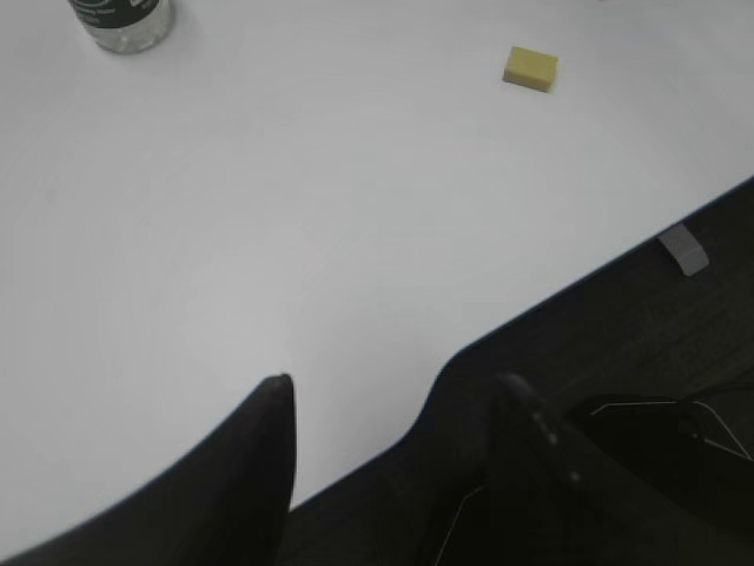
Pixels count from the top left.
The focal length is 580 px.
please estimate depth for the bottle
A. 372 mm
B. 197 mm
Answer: A
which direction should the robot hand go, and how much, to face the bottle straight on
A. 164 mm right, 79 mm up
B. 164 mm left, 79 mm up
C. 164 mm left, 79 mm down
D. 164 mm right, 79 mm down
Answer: B
